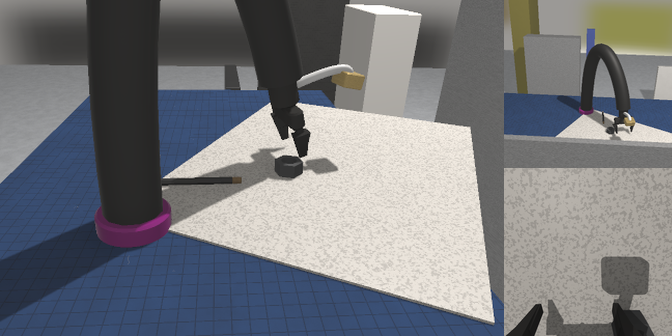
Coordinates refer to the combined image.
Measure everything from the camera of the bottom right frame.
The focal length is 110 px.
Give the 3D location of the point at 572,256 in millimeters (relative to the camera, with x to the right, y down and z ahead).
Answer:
(-16, 5, 119)

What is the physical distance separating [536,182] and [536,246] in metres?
0.060

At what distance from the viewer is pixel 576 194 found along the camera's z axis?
0.352 feet

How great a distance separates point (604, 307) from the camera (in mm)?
131

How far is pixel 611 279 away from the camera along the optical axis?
12.4 centimetres

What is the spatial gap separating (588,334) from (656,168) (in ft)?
0.640

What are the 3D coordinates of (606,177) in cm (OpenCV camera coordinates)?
(1.7, -7.0, 10.4)

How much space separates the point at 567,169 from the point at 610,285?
125 mm

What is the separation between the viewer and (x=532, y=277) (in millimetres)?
125

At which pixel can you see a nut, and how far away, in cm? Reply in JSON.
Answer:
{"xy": [636, 322], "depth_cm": 11.2}

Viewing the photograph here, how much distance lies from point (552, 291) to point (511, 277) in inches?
1.85

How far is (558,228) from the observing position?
0.114 meters

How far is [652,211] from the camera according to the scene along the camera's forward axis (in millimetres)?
109

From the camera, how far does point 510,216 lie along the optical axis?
0.113 meters

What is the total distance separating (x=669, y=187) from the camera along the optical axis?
0.341ft
